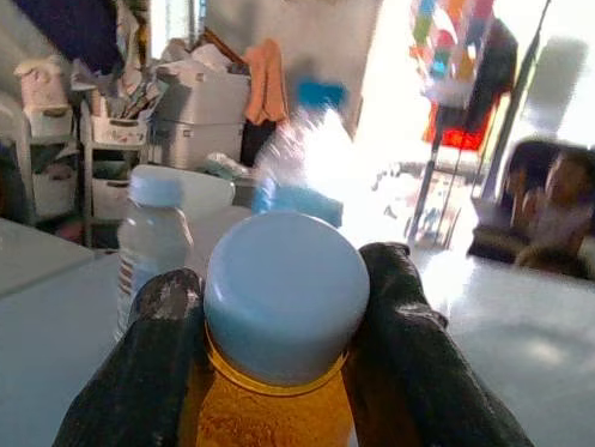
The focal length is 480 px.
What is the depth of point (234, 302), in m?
0.077
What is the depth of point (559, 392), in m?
0.405
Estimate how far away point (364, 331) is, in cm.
8.1
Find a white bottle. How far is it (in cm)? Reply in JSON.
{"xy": [153, 233], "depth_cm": 33.0}
